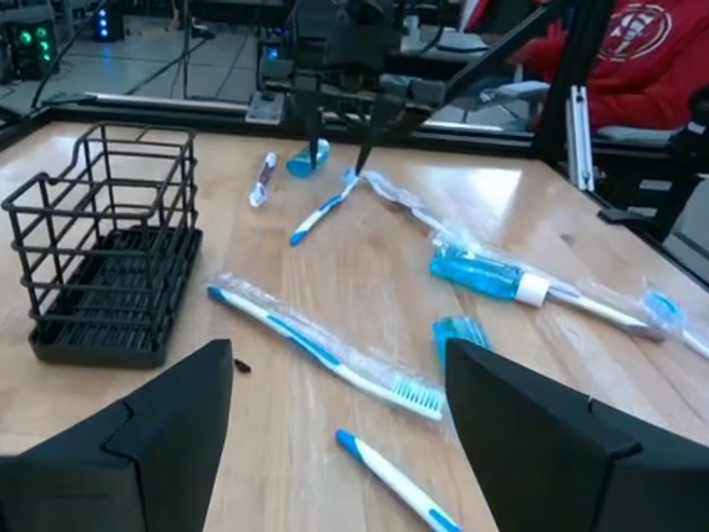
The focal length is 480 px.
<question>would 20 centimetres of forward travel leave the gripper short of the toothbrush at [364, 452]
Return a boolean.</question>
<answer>false</answer>
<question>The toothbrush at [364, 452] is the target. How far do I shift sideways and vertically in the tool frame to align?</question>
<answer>2.6 centimetres right and 11.3 centimetres down</answer>
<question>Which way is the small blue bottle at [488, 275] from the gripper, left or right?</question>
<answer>right</answer>
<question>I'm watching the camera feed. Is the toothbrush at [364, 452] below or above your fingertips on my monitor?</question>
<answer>below</answer>
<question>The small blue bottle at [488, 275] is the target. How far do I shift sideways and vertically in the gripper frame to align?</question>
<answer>14.5 centimetres right and 7.7 centimetres down</answer>
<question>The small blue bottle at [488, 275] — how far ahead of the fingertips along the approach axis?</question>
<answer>25.8 centimetres</answer>
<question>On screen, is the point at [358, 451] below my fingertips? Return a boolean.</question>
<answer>true</answer>
